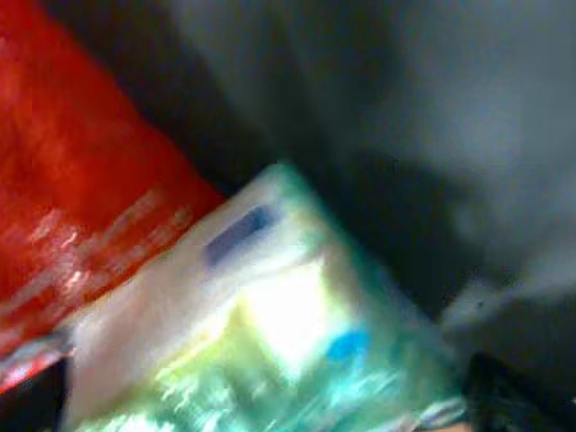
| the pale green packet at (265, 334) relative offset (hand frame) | left 0.1 inches, up 1.0 inches, back 0.6 inches |
